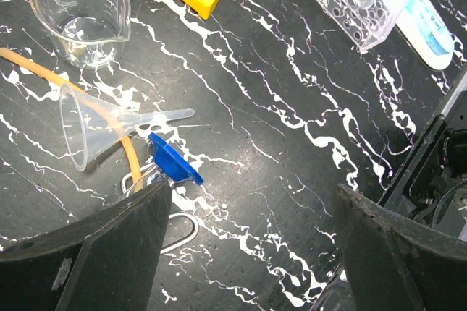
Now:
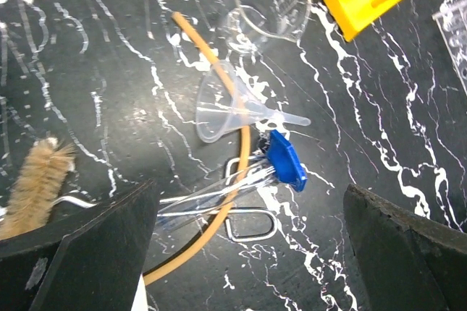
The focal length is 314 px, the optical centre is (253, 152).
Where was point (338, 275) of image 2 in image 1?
[279, 245]
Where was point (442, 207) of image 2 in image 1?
[359, 145]
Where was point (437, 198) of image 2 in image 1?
[351, 138]
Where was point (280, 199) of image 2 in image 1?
[192, 197]
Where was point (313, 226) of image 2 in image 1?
[236, 210]
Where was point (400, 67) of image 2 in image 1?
[270, 27]
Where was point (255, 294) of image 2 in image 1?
[200, 295]
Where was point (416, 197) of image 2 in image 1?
[330, 144]
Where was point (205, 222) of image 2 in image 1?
hidden
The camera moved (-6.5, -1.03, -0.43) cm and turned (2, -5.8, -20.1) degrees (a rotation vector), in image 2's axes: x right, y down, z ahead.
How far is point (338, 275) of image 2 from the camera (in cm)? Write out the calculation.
In image 1: (279, 245)
Lens distortion: small
With the camera's turn undone = (279, 245) rotated by (-2, 5.8, 20.1) degrees = (275, 267)
Disparity in x = 275 - 338 = -63 px
Pixels from centre = 275 - 253 = 22 px
Depth = (focal length * move right - pixels from centre * move ahead) / disparity = (314 * (-6.5) - 22 * (-0.43)) / (-63) = (-2041 - (-9.46)) / (-63) = -2031.54 / (-63) = 32.2 cm
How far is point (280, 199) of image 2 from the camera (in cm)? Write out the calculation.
In image 1: (192, 197)
Lens distortion: small
With the camera's turn undone = (192, 197) rotated by (-2, 5.8, 20.1) degrees = (210, 189)
Disparity in x = 210 - 280 = -70 px
Pixels from centre = 210 - 253 = -43 px
Depth = (focal length * move right - pixels from centre * move ahead) / disparity = (314 * (-6.5) - (-43) * (-0.43)) / (-70) = (-2041 - 18.49) / (-70) = -2059.49 / (-70) = 29.4 cm
